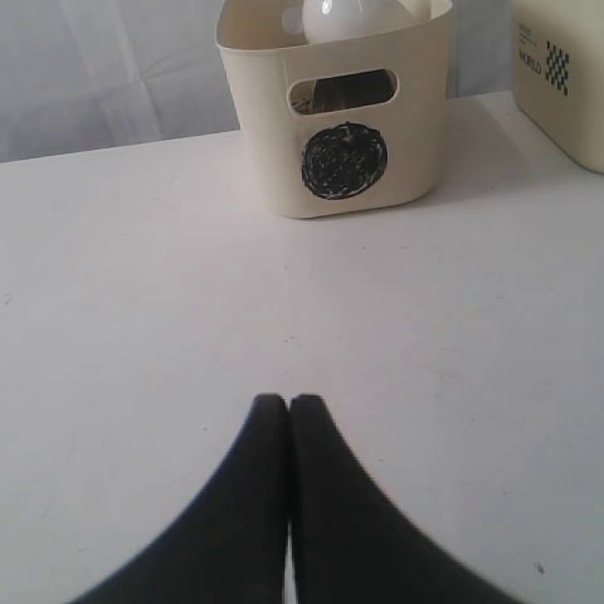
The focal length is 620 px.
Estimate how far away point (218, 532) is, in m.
0.072
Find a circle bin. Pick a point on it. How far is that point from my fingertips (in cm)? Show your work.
Where the fingertips would meet: pixel (289, 439), depth ≈ 12.0 cm
Circle bin: pixel (341, 118), depth ≈ 45.0 cm
Ahead = object depth − fingertip depth = 45.0 − 12.0 = 33.0 cm
Right of the fingertips ≈ 4.3 cm
Down from the fingertips ≈ -14.5 cm
Straight-line distance = √(ahead² + right² + down²) = √(33.0² + 4.3² + (-14.5)²) = 36.3 cm
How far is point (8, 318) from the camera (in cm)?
46.2
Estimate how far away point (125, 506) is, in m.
0.307
